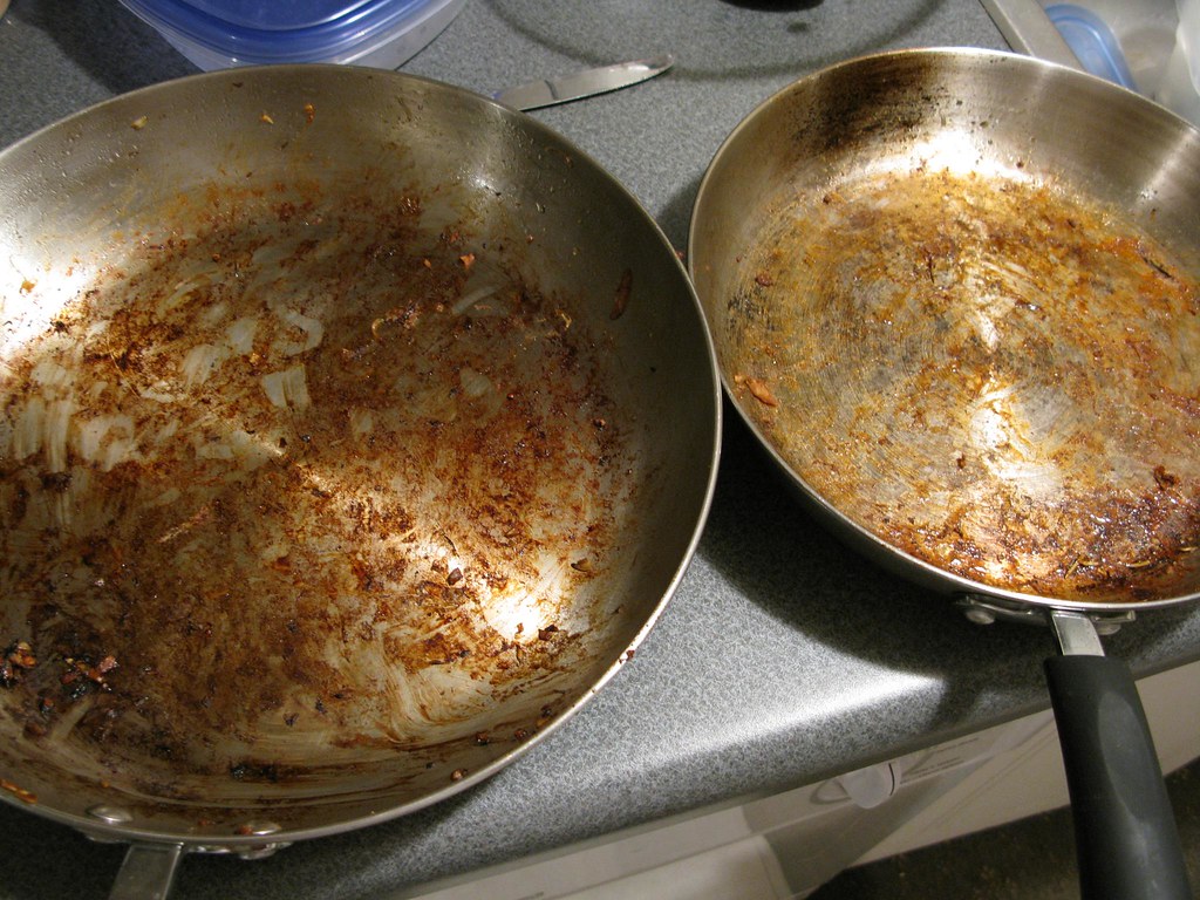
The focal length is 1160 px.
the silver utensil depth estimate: 67.4 cm
